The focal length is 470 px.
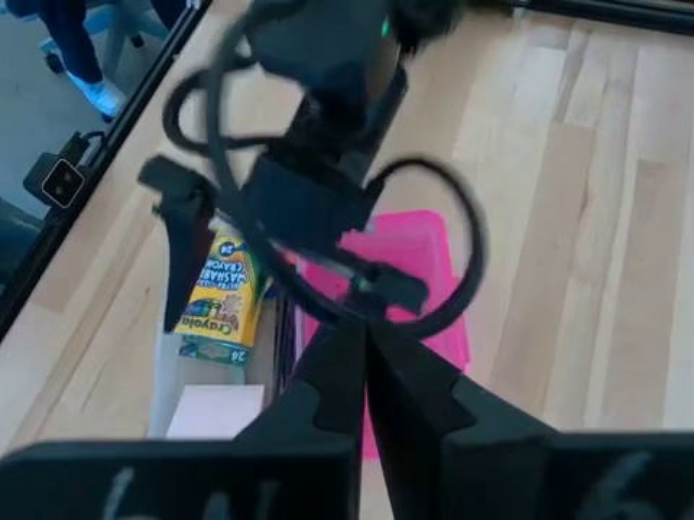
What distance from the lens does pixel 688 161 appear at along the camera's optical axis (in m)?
0.507

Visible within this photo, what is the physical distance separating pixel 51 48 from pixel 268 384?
178.1 centimetres

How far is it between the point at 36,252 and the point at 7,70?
5.443 feet

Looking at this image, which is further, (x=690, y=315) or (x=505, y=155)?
(x=505, y=155)

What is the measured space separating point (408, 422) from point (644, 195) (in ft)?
1.713

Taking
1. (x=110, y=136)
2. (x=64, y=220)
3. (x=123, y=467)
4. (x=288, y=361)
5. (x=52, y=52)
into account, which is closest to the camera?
(x=123, y=467)

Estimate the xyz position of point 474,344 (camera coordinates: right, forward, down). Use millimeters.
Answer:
(118, 443, 79)

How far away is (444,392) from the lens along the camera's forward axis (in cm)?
7.0

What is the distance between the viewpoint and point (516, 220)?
0.491 metres

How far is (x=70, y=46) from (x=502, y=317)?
1.399 metres

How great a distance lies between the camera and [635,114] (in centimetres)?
53.3

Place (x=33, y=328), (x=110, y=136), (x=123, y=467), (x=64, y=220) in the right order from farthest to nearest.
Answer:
(x=110, y=136), (x=64, y=220), (x=33, y=328), (x=123, y=467)

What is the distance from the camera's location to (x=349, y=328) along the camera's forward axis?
0.315 ft

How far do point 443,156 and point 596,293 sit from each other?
20.8 centimetres

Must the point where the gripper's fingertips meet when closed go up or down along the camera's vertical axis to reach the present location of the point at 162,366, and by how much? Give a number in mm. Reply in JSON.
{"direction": "down", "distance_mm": 82}

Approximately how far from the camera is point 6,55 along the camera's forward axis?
1707 millimetres

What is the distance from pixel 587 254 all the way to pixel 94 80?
1.453 metres

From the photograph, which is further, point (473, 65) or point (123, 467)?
point (473, 65)

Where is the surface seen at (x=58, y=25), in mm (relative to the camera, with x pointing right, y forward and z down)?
(-783, 1218, -638)

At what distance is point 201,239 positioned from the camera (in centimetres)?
28.1

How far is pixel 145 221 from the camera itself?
1.670 feet

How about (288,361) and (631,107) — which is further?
(631,107)

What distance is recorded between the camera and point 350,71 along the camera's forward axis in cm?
21.5

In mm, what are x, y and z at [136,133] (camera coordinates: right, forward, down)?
(-257, 557, -155)

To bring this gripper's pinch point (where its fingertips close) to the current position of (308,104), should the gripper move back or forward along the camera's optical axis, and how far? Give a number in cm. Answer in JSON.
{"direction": "forward", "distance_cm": 16.1}

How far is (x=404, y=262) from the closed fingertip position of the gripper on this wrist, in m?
0.362

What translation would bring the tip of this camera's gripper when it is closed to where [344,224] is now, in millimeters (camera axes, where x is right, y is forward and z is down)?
(-6, 132, -37)
